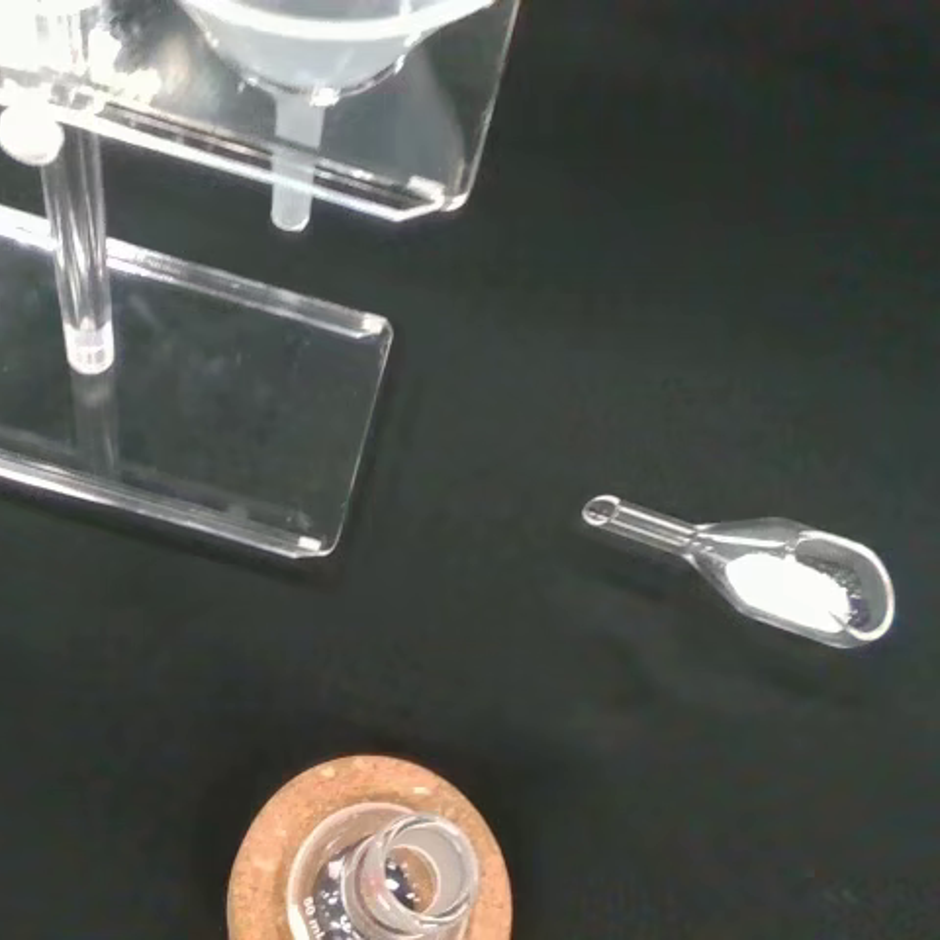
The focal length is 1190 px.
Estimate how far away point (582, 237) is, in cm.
47.0
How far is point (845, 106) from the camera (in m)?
0.517
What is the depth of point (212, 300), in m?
0.435
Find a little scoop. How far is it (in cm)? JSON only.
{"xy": [790, 576], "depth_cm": 40.6}
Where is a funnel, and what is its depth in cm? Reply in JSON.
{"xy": [310, 49], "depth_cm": 22.2}
